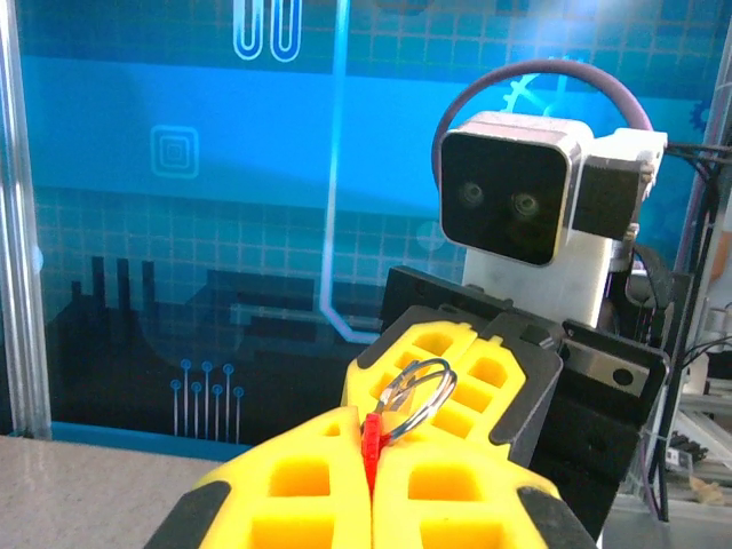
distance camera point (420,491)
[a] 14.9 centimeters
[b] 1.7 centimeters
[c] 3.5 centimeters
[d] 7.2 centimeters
[d]

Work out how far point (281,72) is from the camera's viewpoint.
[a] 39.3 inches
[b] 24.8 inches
[b]

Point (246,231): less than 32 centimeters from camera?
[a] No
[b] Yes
[a]

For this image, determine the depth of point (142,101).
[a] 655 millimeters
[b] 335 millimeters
[a]

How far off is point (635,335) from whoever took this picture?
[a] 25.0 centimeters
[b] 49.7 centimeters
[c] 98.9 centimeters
[a]

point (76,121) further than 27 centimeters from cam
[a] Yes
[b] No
[a]

